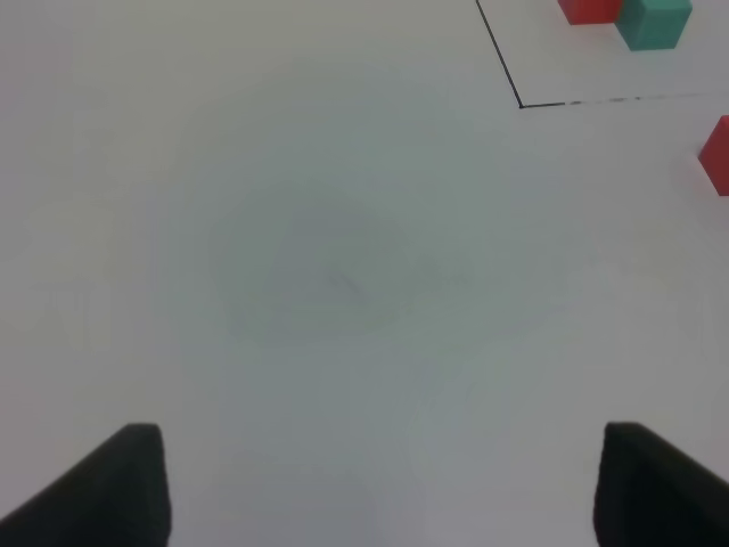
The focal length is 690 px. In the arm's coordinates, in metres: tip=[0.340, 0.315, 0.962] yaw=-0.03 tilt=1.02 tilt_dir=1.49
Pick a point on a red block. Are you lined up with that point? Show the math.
Red block: pixel (710, 162)
Spot straight below the gripper: below the picture
Error right in the picture ≈ 0.247 m
Error up in the picture ≈ 0.292 m
Picture right, in the arm's axes = (cos(yaw), sin(yaw)) = (cos(-0.03), sin(-0.03)) = (1.000, -0.030)
Picture up, in the arm's axes = (-sin(yaw), cos(yaw)) = (0.030, 1.000)
Move = error right × picture right + error up × picture up = 0.247 × (1.000, -0.030) + 0.292 × (0.030, 1.000) = (0.256, 0.285) m
New position = tip + move = (0.340, 0.315) + (0.256, 0.285) = (0.596, 0.600) m
Distance to move = √(0.256² + 0.285²) = 0.383 m
Lined up (within 0.02 m)? 0.383 ≥ 0.02, so no
